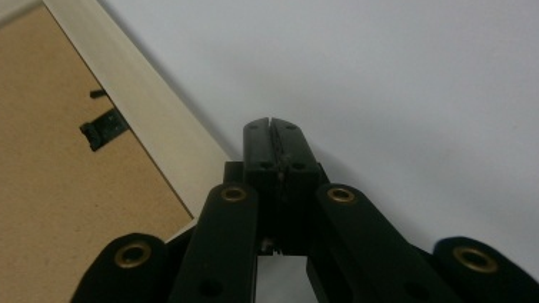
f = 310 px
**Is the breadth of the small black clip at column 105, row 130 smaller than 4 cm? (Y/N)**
Y

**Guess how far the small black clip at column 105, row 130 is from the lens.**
Approx. 6 in

